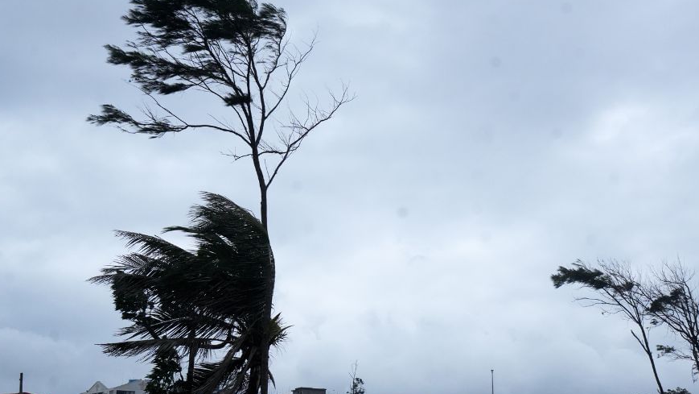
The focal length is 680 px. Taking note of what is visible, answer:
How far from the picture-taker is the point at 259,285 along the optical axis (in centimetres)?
1638

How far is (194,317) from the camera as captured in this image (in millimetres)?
16019

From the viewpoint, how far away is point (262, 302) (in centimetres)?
1630

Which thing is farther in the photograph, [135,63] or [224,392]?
[135,63]

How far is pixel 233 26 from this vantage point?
18282 millimetres

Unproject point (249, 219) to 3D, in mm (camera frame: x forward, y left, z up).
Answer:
(16677, 2412, -555)

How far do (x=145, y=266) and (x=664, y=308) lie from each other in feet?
74.5

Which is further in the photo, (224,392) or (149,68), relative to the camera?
(149,68)

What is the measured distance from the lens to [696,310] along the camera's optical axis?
2838 centimetres

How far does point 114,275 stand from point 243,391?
4.14m

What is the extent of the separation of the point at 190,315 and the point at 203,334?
1.83 ft

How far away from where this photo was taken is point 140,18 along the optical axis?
1828 centimetres

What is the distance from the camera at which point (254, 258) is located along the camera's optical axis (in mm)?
16345

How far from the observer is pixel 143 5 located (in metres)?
18.1

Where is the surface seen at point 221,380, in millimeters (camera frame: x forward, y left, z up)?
(15829, 2955, -4251)

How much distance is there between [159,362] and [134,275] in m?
2.22

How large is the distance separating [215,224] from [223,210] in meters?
0.38

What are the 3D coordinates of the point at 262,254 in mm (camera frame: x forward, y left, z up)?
(16386, 2069, -1372)

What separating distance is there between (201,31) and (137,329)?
7977 millimetres

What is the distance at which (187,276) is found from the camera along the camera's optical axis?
16.2 metres
